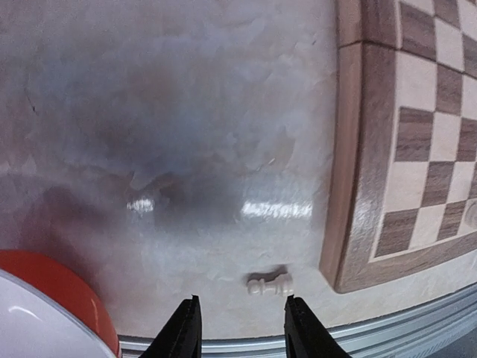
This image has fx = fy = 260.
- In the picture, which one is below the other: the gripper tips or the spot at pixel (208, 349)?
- the spot at pixel (208, 349)
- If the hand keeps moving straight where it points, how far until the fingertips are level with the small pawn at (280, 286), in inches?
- roughly 2.1 inches
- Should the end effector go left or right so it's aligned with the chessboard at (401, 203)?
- right
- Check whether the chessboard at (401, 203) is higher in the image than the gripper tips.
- yes
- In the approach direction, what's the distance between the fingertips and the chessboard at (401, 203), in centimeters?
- roughly 5.1 centimeters
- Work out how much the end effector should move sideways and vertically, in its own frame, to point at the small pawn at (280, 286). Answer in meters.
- right: 0.026 meters; down: 0.049 meters
